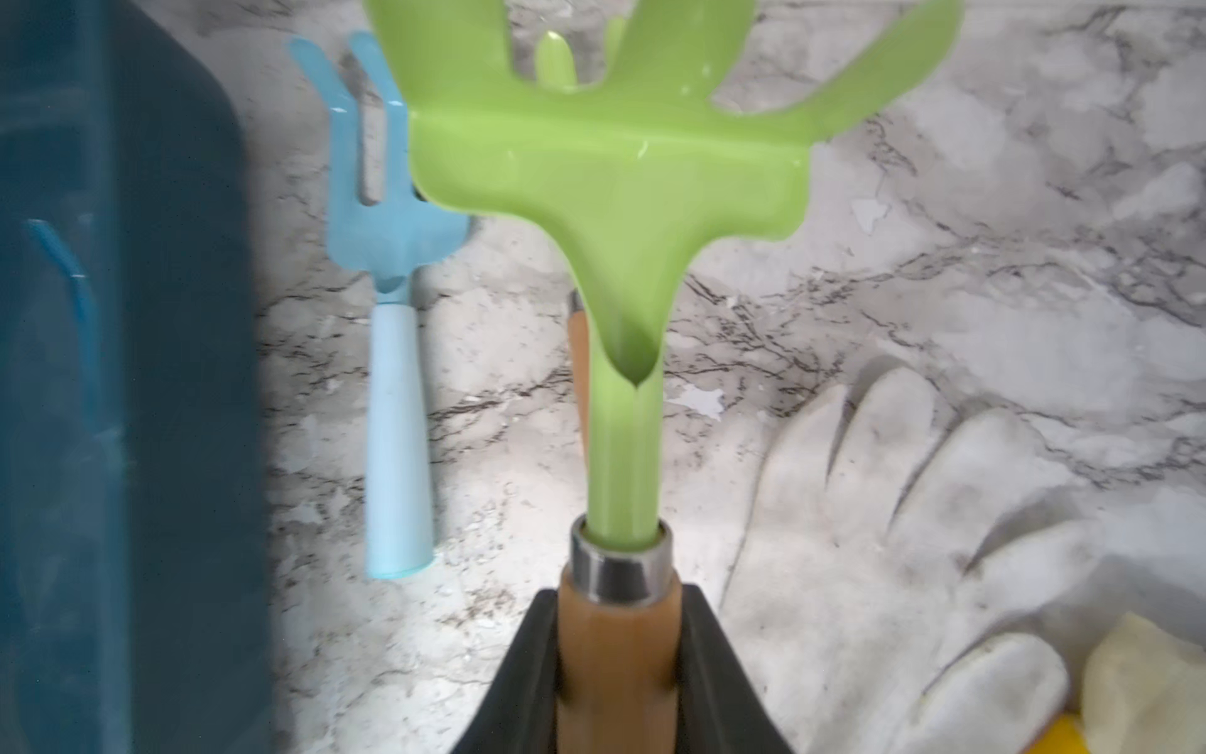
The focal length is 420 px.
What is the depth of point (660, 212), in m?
0.07
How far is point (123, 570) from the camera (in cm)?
11.7
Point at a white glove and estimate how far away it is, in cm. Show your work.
Position in the image: (856, 608)
Edge pixels: (746, 537), (1045, 602)
Size in the image = √((1045 - 746)² + (602 - 537)²) = 306 px
Real size ≈ 11.5 cm
Depth = focal length × real size / size in the image = 420 × 11.5 / 306 = 15.8 cm
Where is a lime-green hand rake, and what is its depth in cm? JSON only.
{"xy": [642, 174], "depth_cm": 7.4}
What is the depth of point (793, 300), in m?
0.18
